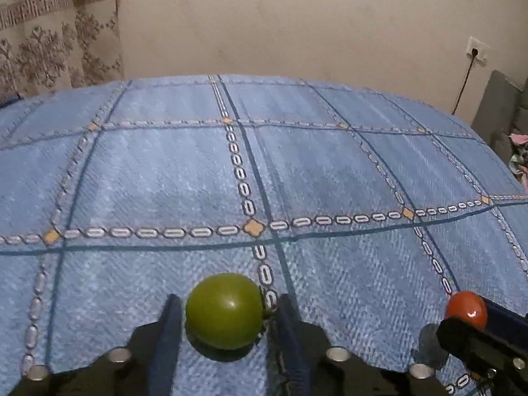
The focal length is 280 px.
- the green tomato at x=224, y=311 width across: 3 cm
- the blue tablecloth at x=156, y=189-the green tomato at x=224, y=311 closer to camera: the green tomato
